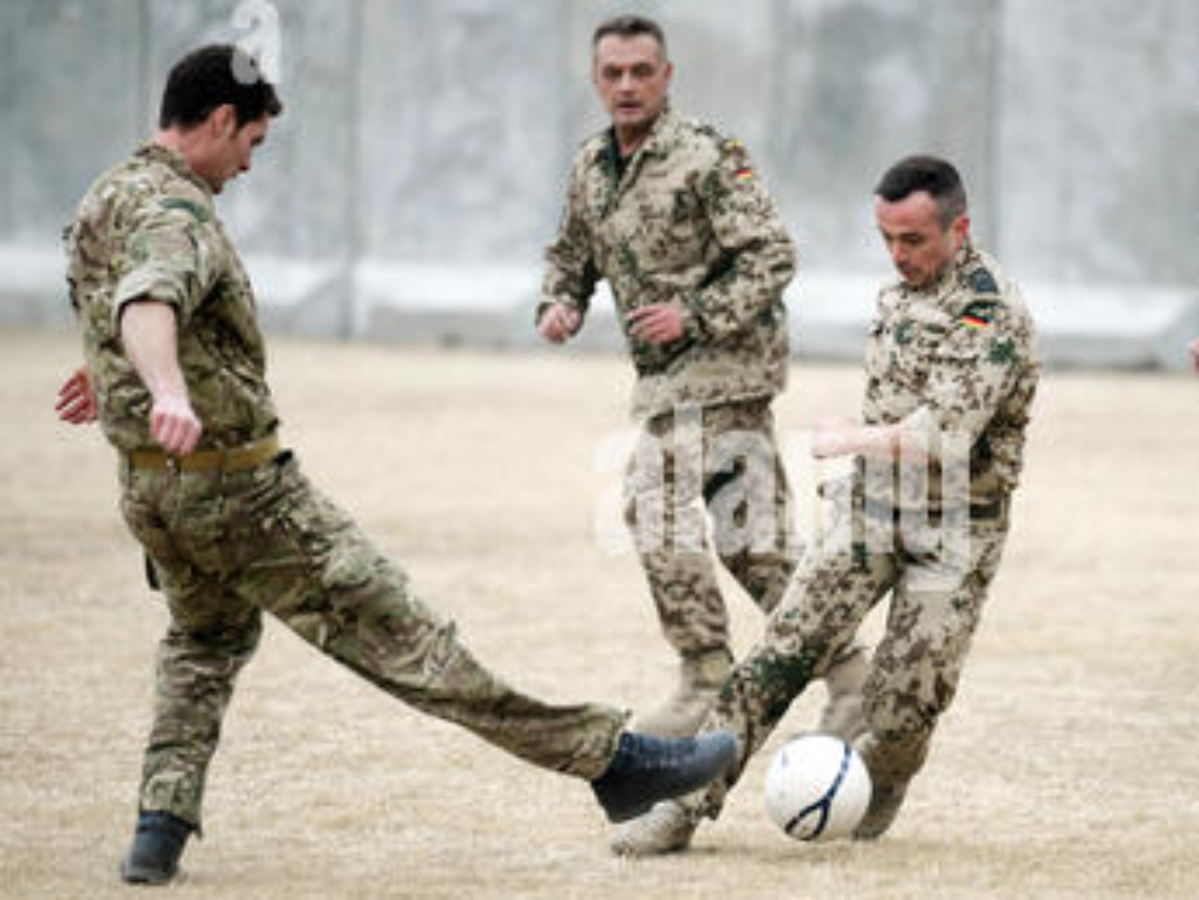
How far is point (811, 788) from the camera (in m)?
13.10
